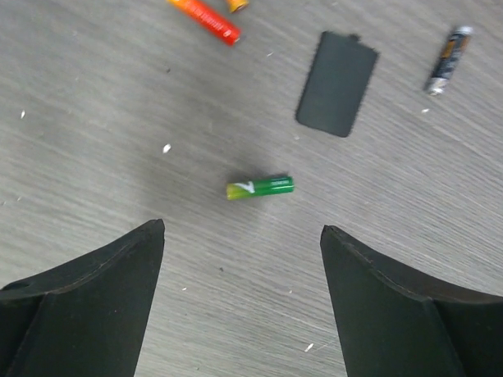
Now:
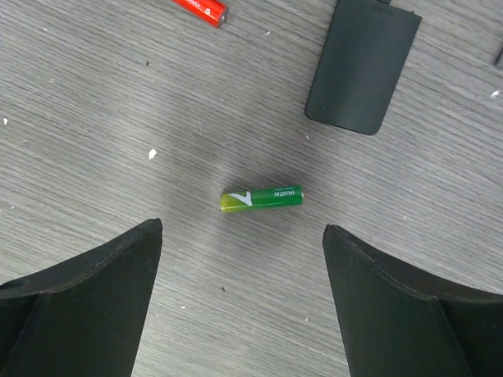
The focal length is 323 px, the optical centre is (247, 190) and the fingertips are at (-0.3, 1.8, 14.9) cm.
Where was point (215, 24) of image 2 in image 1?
[229, 43]
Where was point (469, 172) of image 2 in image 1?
[409, 167]
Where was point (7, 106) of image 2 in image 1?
[27, 101]
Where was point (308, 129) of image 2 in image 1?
[296, 131]
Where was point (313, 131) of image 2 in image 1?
[300, 133]
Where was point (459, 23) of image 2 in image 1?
[403, 59]
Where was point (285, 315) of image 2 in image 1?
[274, 289]
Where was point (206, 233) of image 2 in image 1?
[209, 219]
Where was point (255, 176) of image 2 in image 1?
[253, 169]
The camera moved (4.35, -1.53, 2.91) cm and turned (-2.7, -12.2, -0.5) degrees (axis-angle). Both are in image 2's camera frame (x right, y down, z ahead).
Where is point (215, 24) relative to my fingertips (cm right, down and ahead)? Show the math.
Match in image 1: (229, 43)
Lens distortion: small
With the camera's turn undone = (229, 43) rotated by (2.7, 12.2, 0.5) degrees = (300, 22)
Shift in x = 300 - 215 = 85 px
Pixels from centre = 300 - 247 = 53 px
Depth = (focal length * move right - pixels from centre * move ahead) / shift = (323 * 4.35 - 53 * 2.91) / 85 = (1405.05 - 154.23) / 85 = 1250.82 / 85 = 14.7 cm
Right of the camera = (x - centre x) * depth / focal length = (215 - 247) * 14.7 / 323 = -1.5 cm
Down from the camera = (y - centre y) * depth / focal length = (24 - 190) * 14.7 / 323 = -7.6 cm
Offset = (right, down, depth) - fingertips = (-1.5, -7.6, 14.7) - (-0.3, 1.8, 14.9) = (-1.2, -9.4, -0.2) cm
Between the fingers? no
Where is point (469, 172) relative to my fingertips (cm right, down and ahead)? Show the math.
Match in image 1: (409, 167)
Lens distortion: small
With the camera's turn undone = (409, 167) rotated by (2.7, 12.2, 0.5) degrees = (508, 149)
Shift in x = 508 - 469 = 39 px
Pixels from centre = 508 - 247 = 261 px
Depth = (focal length * move right - pixels from centre * move ahead) / shift = (323 * 4.35 - 261 * 2.91) / 39 = (1405.05 - 759.51) / 39 = 645.54 / 39 = 16.6 cm
Right of the camera ≈ 11.6 cm
Down from the camera ≈ -1.0 cm
Offset = (right, down, depth) - fingertips = (11.6, -1.0, 16.6) - (-0.3, 1.8, 14.9) = (11.9, -2.8, 1.7) cm
Between the fingers? no
